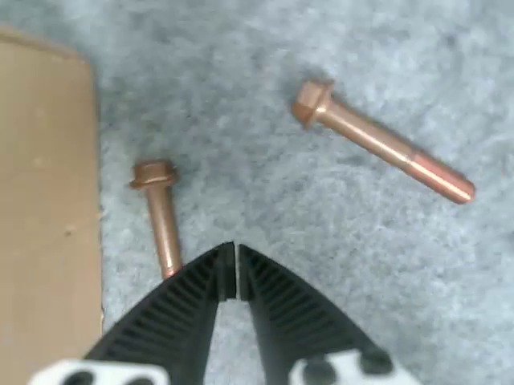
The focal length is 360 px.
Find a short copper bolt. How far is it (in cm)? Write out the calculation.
Position in the image: (160, 216)
Endpoints: (151, 160), (159, 263)
Apparent size = √((159 − 151)² + (263 − 160)²) = 103 px
Real size ≈ 4.4 cm
Distance = focal length × real size ÷ apparent size = 360 × 4.4 ÷ 103 = 15.4 cm
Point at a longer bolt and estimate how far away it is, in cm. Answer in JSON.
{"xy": [381, 141], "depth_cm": 12.1}
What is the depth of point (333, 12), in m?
0.12
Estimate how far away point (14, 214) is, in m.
0.12
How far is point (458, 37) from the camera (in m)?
0.12
